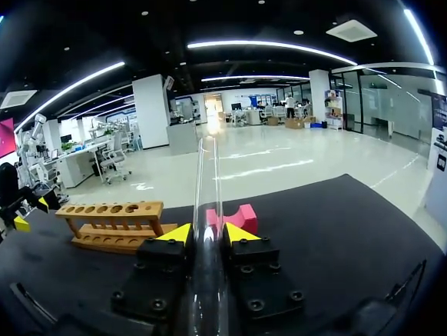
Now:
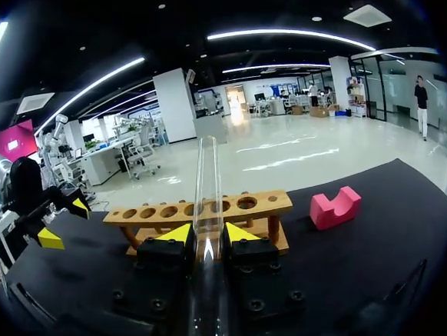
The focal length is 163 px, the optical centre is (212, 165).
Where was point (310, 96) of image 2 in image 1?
[287, 108]
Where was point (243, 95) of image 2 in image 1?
[220, 104]
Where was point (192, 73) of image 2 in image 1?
[171, 80]
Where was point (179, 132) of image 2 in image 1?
[152, 138]
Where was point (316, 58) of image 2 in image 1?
[296, 70]
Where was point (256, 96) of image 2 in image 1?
[233, 106]
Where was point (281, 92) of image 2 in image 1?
[258, 103]
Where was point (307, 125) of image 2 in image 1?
[281, 136]
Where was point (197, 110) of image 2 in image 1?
[172, 117]
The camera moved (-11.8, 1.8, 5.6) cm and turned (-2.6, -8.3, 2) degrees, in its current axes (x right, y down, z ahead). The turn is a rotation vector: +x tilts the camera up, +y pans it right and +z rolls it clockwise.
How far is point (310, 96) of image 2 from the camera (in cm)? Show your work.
Same point in image 1: (287, 108)
Lens distortion: too large to triangulate
Depth ≈ 483.0 cm
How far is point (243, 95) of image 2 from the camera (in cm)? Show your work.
Same point in image 1: (220, 104)
Lens distortion: too large to triangulate
Depth ≈ 535.7 cm
